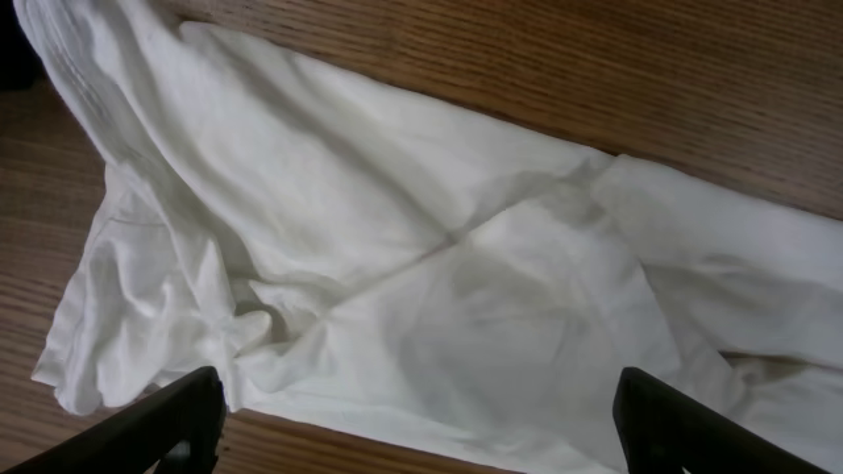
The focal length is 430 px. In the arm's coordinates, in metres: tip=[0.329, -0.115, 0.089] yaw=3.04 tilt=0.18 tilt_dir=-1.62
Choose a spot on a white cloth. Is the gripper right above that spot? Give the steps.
White cloth: pixel (416, 265)
Where the gripper would land: (422, 254)
Offset right in the picture: about -0.002 m
Offset up in the picture: about -0.005 m
Picture right, in the arm's axes = (cos(yaw), sin(yaw)) = (cos(3.04), sin(3.04)) = (-0.995, 0.101)
Picture up, in the arm's axes = (-sin(yaw), cos(yaw)) = (-0.101, -0.995)
Move = offset right * picture right + offset up * picture up = -0.002 * (-0.995, 0.101) + (-0.005) * (-0.101, -0.995) = (0.002, 0.005) m
Goal = tip + move = (0.329, -0.115) + (0.002, 0.005) = (0.331, -0.110) m
Distance to move = sqrt(0.002^2 + 0.005^2) = 0.005 m
Lined up (within 0.02 m)? 0.005 < 0.02, so yes
